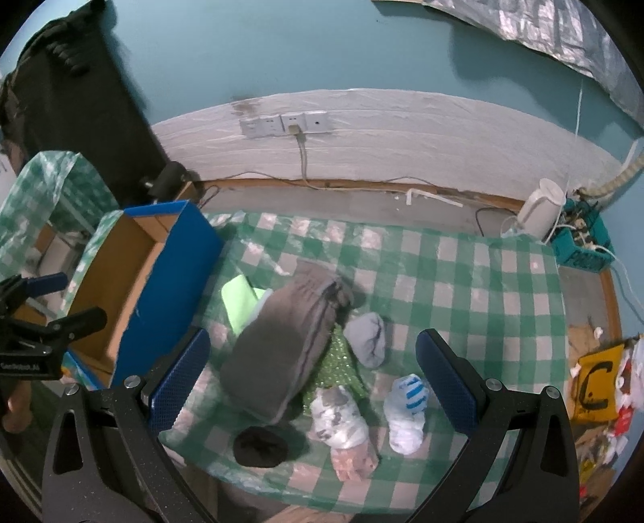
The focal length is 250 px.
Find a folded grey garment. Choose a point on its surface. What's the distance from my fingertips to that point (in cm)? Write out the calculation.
Where the fingertips would meet: pixel (313, 329), depth ≈ 12.9 cm
Folded grey garment: pixel (281, 346), depth ≈ 27.4 cm
Ahead = object depth − fingertip depth = 27.4 − 12.9 = 14.5 cm
Right of the fingertips ≈ -3.5 cm
Down from the fingertips ≈ 6.2 cm
Straight-line distance = √(ahead² + right² + down²) = √(14.5² + (-3.5)² + 6.2²) = 16.2 cm
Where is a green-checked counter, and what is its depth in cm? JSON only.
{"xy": [463, 281], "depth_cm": 31.1}
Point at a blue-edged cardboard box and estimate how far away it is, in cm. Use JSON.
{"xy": [133, 281], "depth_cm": 43.1}
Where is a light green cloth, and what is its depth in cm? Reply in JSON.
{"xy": [239, 301], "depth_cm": 34.2}
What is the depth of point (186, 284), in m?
0.34
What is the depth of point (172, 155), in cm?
101.0
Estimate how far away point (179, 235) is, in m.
0.32
